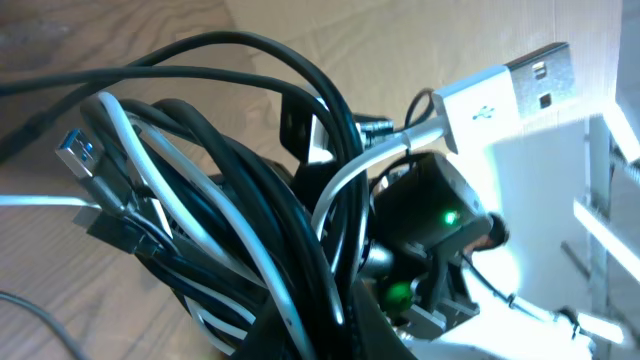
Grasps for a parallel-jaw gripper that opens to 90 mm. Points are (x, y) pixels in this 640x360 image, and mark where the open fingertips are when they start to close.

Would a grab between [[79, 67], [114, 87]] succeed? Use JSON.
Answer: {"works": true}

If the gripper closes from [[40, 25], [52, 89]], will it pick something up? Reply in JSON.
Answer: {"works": false, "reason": "misses"}

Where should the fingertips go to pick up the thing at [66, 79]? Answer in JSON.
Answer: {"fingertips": [[88, 55], [92, 93]]}

